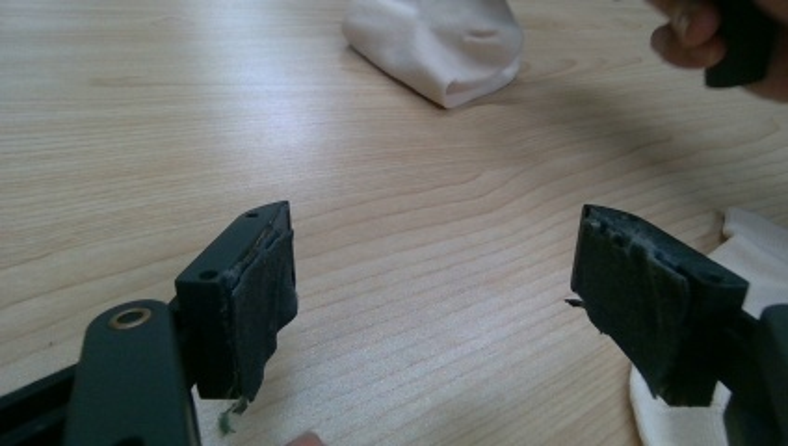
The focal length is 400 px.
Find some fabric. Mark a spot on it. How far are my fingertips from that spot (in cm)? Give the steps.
Where the fingertips would meet: pixel (428, 249), depth: about 11.4 cm
Fabric: pixel (445, 43), depth: about 22.7 cm
Forward = object depth - fingertip depth = 22.7 - 11.4 = 11.3 cm
Right of the fingertips: about 1.9 cm
Down from the fingertips: about -10.9 cm
Distance = sqrt(forward^2 + right^2 + down^2) = sqrt(11.3^2 + 1.9^2 + (-10.9)^2) = 15.8 cm
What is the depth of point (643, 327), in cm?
7.6
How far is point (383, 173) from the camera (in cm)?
17.4
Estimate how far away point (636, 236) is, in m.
0.078
